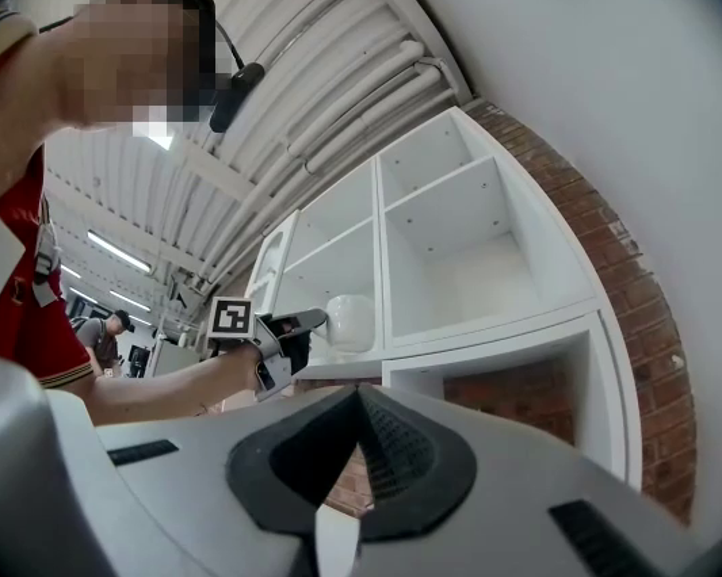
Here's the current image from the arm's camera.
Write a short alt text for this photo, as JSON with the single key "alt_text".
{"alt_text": "A person in a red top reaches toward a white shelving unit with a gripper device that has a square black-and-white marker."}

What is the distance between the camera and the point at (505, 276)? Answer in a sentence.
Measured from the camera, the point at (505, 276) is 44.1 cm away.

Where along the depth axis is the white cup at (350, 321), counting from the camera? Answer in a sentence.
Seen from the camera, the white cup at (350, 321) lies at a depth of 35.3 cm.

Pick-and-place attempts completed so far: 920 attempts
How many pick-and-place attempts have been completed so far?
920 attempts

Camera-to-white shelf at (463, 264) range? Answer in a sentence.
The white shelf at (463, 264) sits 52.4 cm from the camera.

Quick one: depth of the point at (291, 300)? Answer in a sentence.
The image puts the point at (291, 300) at a depth of 68.6 cm.

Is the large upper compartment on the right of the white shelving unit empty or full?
Empty

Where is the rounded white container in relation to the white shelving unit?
The rounded white container is in one of the compartments of the white shelving unit.

